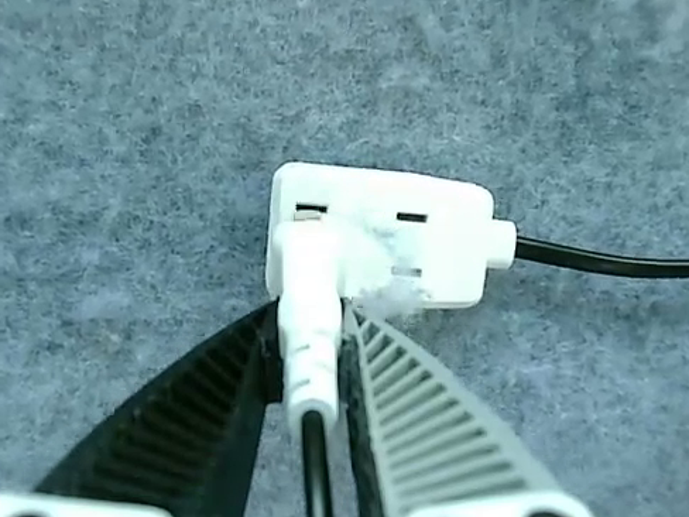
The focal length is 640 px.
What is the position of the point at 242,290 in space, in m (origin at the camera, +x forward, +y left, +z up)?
(0.156, 0.025, -0.008)

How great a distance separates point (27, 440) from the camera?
15.2 centimetres

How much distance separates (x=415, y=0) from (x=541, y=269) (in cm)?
7.4

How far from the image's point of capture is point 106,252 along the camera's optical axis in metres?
0.151

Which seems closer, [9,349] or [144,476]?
[144,476]

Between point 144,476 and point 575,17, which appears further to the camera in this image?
point 575,17

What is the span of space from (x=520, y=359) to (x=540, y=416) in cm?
1.6

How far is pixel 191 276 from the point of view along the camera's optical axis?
0.505ft

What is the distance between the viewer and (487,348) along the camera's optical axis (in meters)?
0.165

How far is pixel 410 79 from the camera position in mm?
158

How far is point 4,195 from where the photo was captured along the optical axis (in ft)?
0.484

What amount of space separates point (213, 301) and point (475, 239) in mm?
64

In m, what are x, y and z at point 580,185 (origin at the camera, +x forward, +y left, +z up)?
(0.165, -0.060, 0.019)

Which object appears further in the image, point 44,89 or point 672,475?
point 672,475

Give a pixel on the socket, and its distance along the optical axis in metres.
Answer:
[431, 249], 0.141 metres

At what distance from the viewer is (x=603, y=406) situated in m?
0.170

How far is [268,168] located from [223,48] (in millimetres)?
31

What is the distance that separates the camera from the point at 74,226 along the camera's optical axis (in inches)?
5.90

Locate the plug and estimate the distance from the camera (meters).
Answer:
(304,276), 0.121 meters
